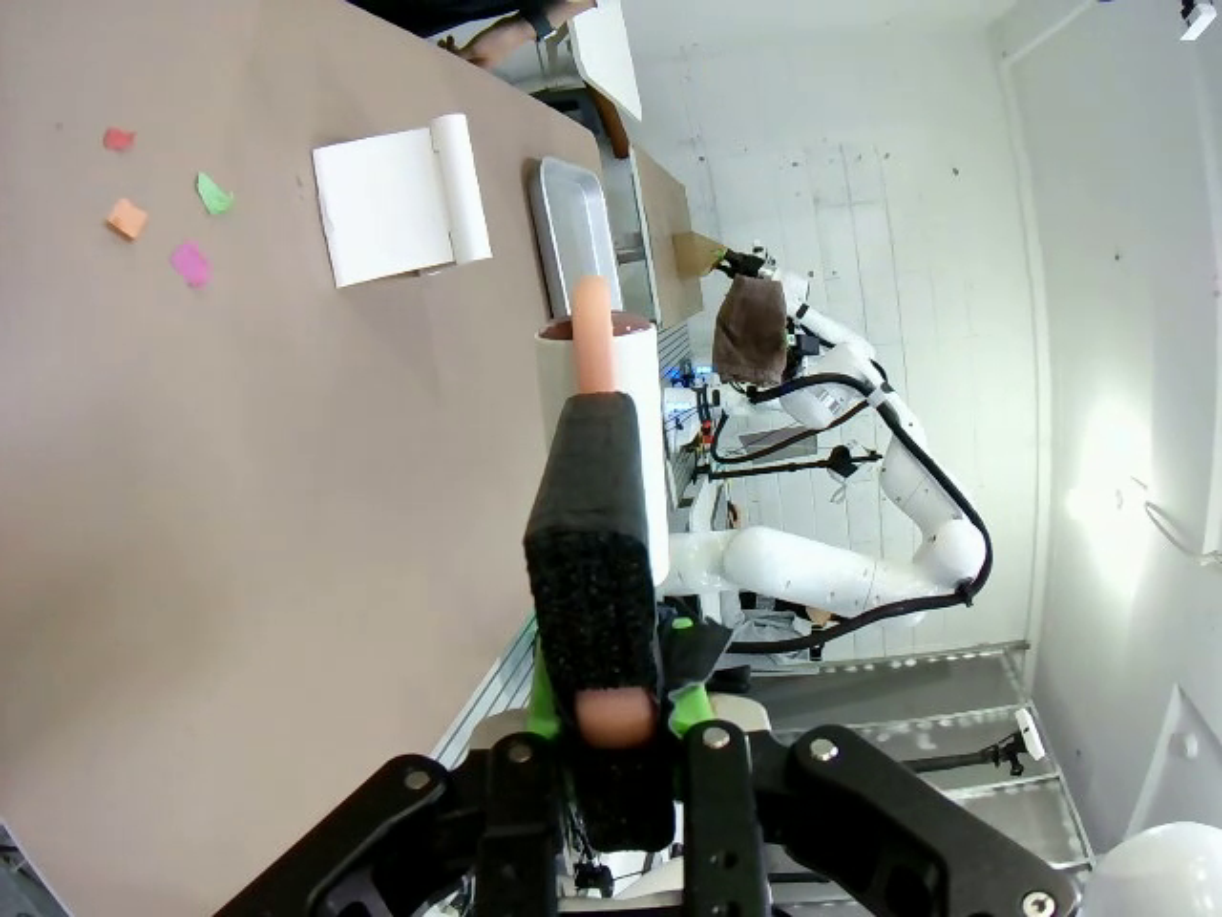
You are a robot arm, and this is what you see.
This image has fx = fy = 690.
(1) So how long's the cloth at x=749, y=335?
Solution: Roughly 16.0 cm.
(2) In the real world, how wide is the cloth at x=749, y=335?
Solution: Around 10.7 cm across.
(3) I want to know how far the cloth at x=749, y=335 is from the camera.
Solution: 100.1 cm.
